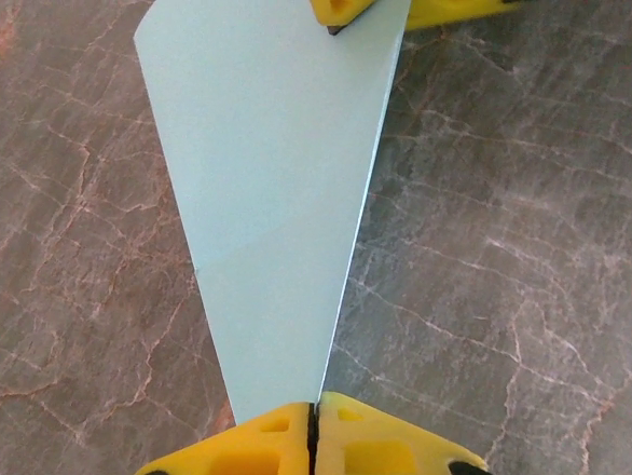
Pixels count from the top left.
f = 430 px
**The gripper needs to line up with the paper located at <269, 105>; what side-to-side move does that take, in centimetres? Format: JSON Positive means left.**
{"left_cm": 1.7}

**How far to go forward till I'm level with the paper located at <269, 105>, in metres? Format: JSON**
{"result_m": 0.071}

